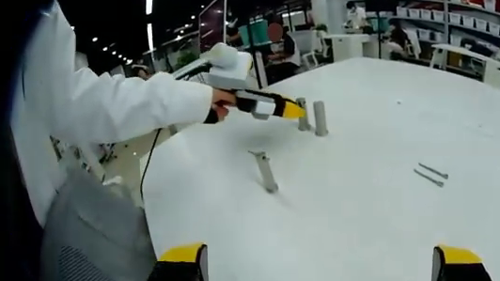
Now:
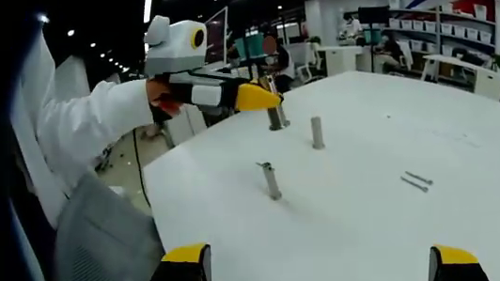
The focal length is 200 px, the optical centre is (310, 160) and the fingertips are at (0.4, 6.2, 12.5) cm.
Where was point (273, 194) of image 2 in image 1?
[268, 186]
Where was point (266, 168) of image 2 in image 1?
[259, 158]
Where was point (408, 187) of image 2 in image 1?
[421, 181]
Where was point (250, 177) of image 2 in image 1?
[245, 167]
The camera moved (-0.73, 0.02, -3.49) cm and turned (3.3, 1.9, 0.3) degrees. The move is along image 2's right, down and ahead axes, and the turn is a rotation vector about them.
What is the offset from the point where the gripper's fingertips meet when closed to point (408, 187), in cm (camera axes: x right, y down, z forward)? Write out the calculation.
In image 1: (421, 181)
Lens distortion: too large to triangulate
Estimated depth ≈ 29.3 cm
Right of the camera ≈ 15.8 cm
Down from the camera ≈ 4.3 cm
Offset = (right, down, depth) − fingertips = (15.8, 4.3, 29.3) − (0.4, 6.2, 12.5) = (15.4, -1.9, 16.8) cm
If I closed now, would that point be between the fingertips? no
